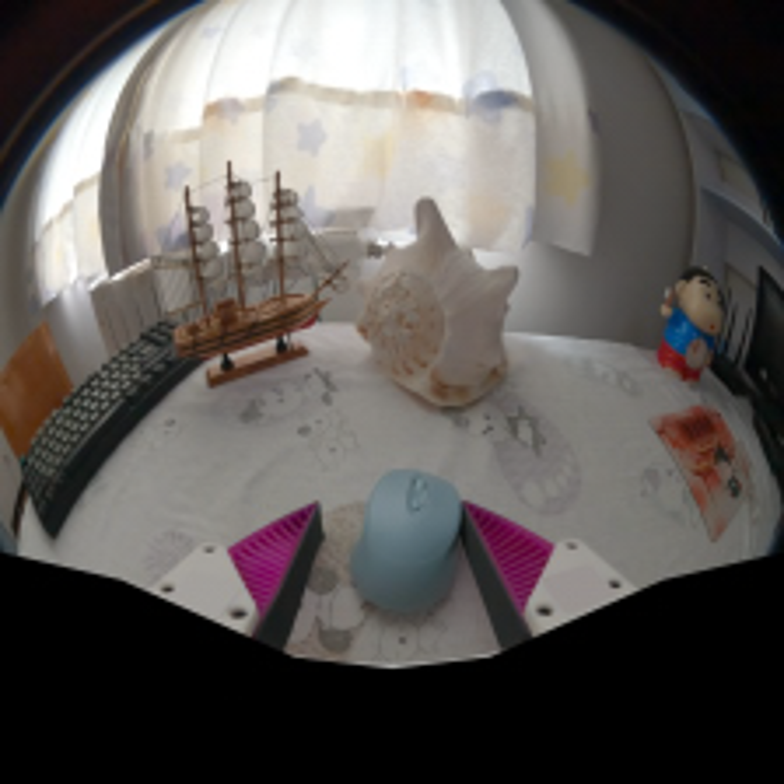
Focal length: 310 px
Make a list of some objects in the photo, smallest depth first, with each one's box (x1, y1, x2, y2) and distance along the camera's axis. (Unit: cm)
1. large white seashell: [357, 200, 518, 406], 27.9 cm
2. wooden model sailing ship: [175, 161, 346, 385], 28.0 cm

